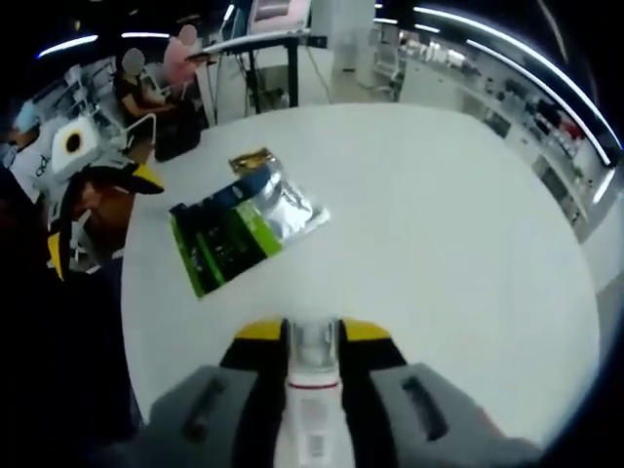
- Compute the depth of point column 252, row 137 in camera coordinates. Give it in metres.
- 0.318 m.
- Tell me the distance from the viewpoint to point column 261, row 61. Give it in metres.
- 1.266 m.
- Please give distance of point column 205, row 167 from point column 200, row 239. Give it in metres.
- 0.137 m.
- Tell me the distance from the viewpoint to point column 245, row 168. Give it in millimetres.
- 268 mm.
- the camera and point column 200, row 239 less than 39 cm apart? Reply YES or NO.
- YES.
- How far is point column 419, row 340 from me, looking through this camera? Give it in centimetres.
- 14.7 cm.
